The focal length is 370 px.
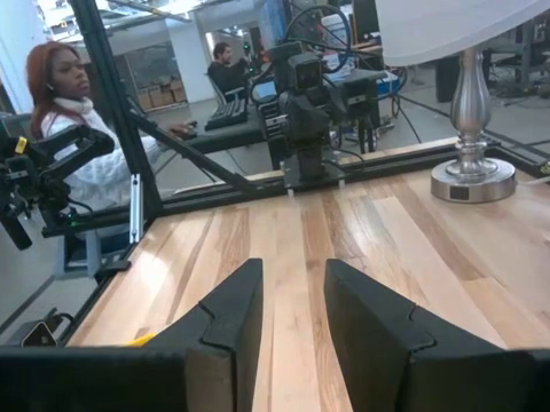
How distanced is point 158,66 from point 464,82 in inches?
179.12

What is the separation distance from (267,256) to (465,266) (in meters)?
0.271

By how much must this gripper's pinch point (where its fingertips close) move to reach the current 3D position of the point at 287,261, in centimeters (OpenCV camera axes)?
(1.1, 6.3, 44.3)

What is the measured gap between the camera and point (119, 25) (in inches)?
170.85

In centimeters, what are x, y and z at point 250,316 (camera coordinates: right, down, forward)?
(-0.5, 2.2, 7.3)

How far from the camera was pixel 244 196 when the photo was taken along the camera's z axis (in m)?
0.805

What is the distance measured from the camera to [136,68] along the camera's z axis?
447.5 centimetres

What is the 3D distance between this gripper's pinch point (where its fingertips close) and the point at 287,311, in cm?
35.6

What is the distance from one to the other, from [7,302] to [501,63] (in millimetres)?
5497

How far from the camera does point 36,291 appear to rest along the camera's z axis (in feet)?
7.750

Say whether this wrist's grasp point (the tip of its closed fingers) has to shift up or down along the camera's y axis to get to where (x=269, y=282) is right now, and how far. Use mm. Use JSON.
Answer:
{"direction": "down", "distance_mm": 85}

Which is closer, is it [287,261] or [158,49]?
[287,261]

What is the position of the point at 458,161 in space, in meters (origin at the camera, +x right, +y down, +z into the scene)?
(0.316, -0.076, 0.653)

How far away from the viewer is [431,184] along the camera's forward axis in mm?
670

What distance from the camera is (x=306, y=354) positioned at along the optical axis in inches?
15.06

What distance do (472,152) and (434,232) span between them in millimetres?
170

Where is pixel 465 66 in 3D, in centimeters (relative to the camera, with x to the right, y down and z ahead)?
(28.7, -21.0, 57.1)

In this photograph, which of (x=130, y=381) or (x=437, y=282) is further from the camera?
(x=437, y=282)

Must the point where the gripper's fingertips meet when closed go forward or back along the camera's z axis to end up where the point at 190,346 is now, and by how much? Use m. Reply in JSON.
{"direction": "back", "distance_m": 0.051}

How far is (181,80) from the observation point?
4.594m

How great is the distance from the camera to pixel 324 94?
1.998ft

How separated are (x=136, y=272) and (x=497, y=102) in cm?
454.0

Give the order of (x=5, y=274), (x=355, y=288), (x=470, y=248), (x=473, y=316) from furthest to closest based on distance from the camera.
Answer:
(x=5, y=274) > (x=470, y=248) > (x=473, y=316) > (x=355, y=288)

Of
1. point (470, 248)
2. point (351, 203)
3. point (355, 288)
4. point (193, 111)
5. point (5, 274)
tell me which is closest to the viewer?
point (355, 288)

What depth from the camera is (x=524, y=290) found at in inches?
16.06

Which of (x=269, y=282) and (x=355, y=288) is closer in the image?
(x=355, y=288)

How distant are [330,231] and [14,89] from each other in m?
3.856
